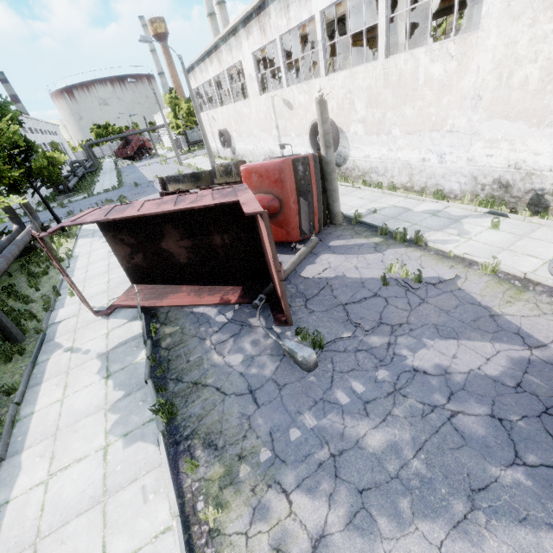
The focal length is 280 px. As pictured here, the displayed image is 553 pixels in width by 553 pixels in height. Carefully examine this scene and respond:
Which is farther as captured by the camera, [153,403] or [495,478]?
[153,403]

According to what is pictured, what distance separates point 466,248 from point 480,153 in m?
4.19

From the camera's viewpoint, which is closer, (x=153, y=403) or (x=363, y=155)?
(x=153, y=403)

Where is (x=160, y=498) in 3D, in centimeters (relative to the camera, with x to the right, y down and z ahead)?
(-186, 354, 442)

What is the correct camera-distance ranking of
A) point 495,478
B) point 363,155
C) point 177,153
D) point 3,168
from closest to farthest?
point 495,478 → point 3,168 → point 363,155 → point 177,153

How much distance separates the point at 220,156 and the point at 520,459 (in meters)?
36.6

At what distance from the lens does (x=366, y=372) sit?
219 inches

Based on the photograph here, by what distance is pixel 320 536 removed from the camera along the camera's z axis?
3664 mm

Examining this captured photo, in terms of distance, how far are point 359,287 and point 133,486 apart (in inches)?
260

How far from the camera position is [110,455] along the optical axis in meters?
5.19

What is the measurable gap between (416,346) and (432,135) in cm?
954

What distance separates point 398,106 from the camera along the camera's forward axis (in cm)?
1191

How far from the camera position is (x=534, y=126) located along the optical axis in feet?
27.6

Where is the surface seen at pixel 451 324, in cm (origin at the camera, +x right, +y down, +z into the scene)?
(388, 106, 613)

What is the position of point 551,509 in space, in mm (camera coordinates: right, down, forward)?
(3423, 2897, 3439)

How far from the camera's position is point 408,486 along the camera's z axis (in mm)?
3908

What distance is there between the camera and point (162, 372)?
21.9 ft

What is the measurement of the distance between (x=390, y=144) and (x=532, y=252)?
26.1ft

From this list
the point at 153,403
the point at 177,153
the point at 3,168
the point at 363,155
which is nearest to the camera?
the point at 153,403

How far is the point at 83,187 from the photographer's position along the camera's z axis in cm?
3797

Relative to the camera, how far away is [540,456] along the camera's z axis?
3.89 metres

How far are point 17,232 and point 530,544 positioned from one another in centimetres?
2558

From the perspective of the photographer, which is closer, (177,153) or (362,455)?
(362,455)
